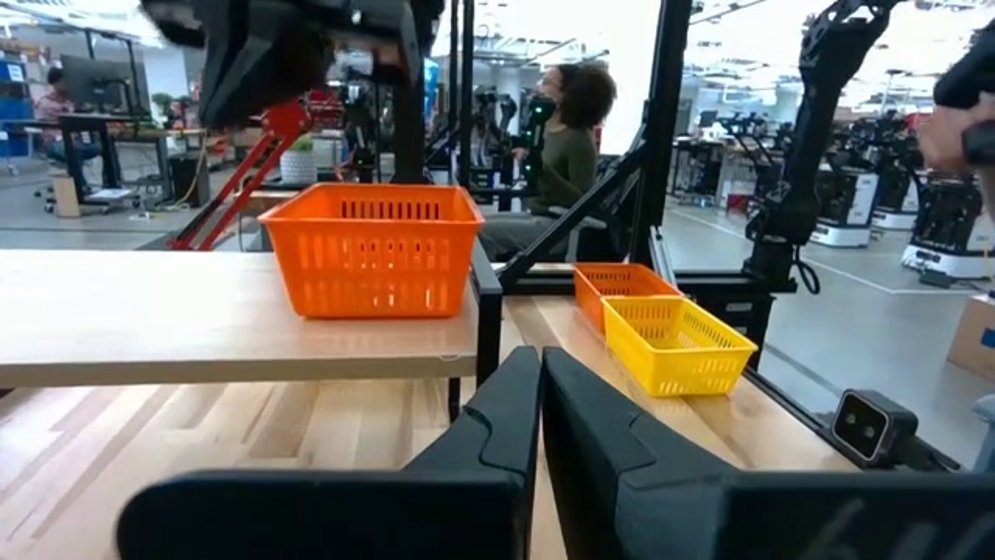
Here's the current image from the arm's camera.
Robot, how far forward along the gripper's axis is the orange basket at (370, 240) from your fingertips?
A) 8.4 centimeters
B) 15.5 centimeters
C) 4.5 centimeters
B
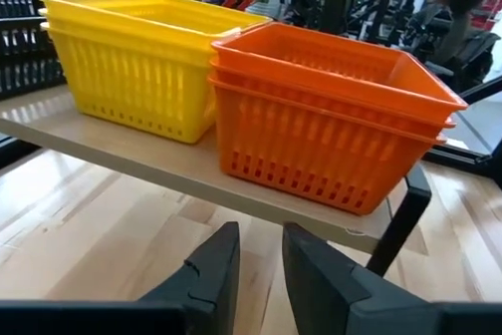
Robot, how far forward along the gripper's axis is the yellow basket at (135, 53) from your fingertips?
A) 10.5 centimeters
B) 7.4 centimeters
A
